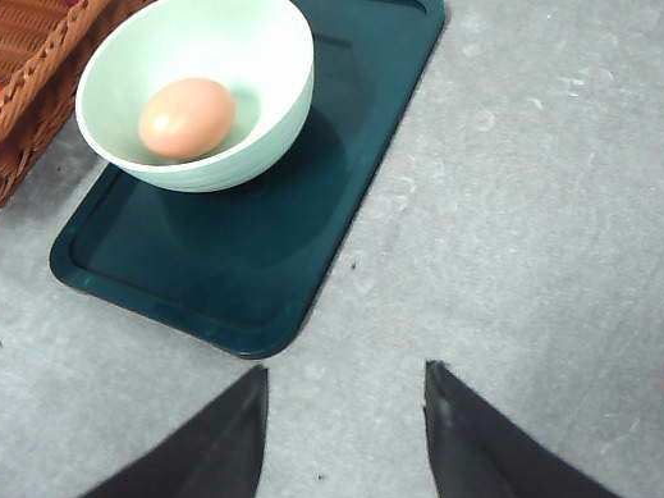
In three-dimensional space, how far apart are point (10, 39) and point (62, 469) in inches?
12.9 in

In three-dimensional space, how far apart are point (184, 73) and point (468, 412) in inches?
12.1 in

In three-dimensional space, how far apart are point (86, 163) and point (62, 304) in inches?
3.9 in

With point (468, 412) as zero, what's the depth of point (62, 304) in inches?
9.4 in

Give me the depth of point (10, 39). (in inches)
17.5 in

